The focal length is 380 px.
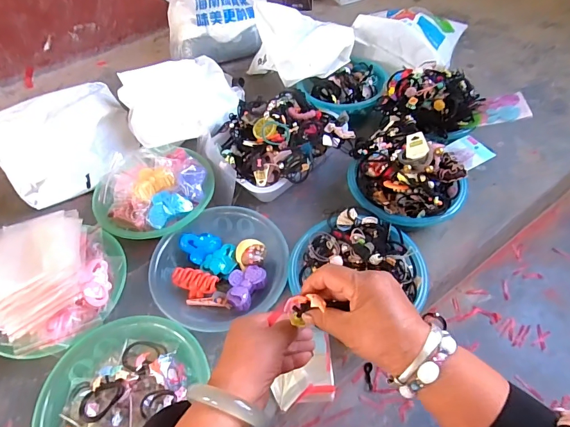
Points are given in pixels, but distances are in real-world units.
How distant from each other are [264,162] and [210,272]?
239 mm

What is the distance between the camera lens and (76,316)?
0.602 m

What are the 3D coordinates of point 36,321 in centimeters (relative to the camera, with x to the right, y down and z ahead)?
(-36.9, 16.1, 56.0)

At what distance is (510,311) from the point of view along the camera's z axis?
85.9 cm

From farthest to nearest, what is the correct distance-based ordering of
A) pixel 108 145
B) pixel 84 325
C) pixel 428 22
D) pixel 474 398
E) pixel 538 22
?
1. pixel 538 22
2. pixel 428 22
3. pixel 108 145
4. pixel 84 325
5. pixel 474 398

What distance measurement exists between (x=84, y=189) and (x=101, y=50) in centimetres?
60.4

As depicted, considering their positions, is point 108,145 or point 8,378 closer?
point 8,378

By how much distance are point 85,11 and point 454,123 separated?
43.56 inches

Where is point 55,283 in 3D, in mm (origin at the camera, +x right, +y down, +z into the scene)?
(-341, 104, 560)

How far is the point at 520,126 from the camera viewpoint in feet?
3.024

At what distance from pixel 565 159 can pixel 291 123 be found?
65.1cm

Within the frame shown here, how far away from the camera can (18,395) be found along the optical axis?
0.621 meters

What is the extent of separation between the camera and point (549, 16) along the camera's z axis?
1242mm

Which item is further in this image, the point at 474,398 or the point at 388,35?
the point at 388,35

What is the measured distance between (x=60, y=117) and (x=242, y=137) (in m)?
0.451

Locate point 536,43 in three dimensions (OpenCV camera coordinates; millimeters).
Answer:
(796, -538, 1193)

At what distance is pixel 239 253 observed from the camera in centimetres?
69.8

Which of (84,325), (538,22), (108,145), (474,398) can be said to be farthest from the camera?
(538,22)

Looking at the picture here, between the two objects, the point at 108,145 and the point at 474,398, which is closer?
the point at 474,398

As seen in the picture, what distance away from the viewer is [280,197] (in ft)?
2.771

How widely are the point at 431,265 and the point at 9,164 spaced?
905 mm

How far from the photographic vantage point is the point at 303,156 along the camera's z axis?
755 millimetres

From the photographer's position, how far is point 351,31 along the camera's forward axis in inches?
38.59
